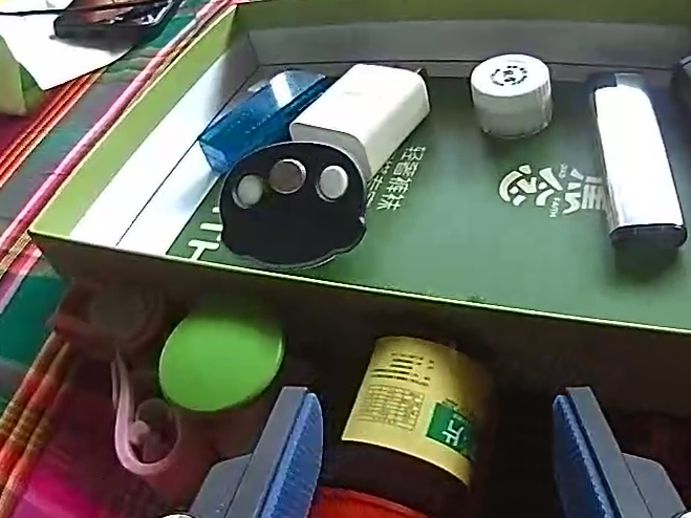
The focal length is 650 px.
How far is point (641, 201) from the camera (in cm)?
17.4
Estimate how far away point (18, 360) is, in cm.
19.4
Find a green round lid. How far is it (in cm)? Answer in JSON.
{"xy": [224, 352], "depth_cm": 14.4}
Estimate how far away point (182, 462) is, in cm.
14.1
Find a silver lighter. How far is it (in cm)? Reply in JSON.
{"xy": [638, 172], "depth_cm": 18.2}
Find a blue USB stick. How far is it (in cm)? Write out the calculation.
Location: (261, 120)
Edge pixels: (201, 150), (328, 80)
Size in pixels = √((328 − 201)² + (150 − 80)²) = 145 px
Actual size ≈ 5.5 cm
Depth = focal length × actual size / size in pixels = 650 × 5.5 / 145 = 24.7 cm
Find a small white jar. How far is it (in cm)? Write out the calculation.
Location: (511, 92)
Edge pixels: (472, 100), (551, 92)
Size in pixels = √((551 − 472)² + (100 − 92)²) = 79 px
Actual size ≈ 2.7 cm
Depth = focal length × actual size / size in pixels = 650 × 2.7 / 79 = 22.2 cm
